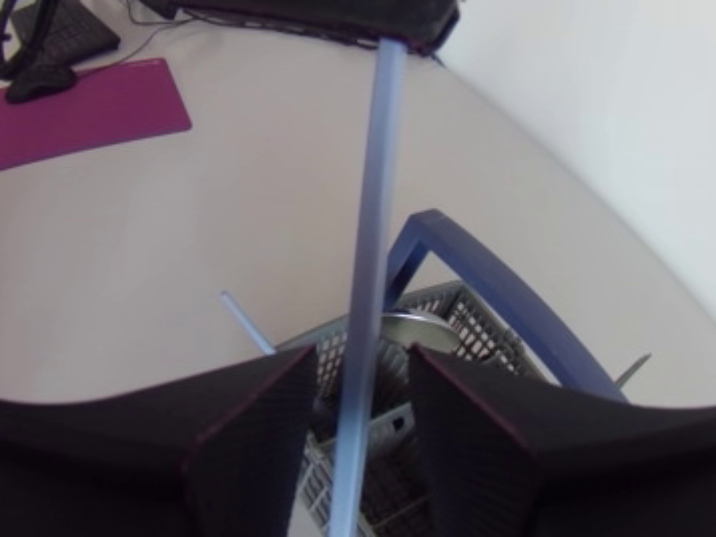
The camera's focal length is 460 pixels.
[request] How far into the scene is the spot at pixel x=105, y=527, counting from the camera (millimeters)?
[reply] Close to 37 mm.
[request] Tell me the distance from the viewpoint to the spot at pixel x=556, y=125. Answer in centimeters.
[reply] Somewhere near 71.7 cm.
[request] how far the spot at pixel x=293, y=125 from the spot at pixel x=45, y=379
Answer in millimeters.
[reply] Close to 461 mm.
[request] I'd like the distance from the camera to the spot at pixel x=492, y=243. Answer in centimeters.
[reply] It's 53.4 cm away.
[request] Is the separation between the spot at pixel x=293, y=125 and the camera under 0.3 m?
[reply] no
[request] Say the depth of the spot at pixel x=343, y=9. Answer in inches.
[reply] That's 2.9 in.
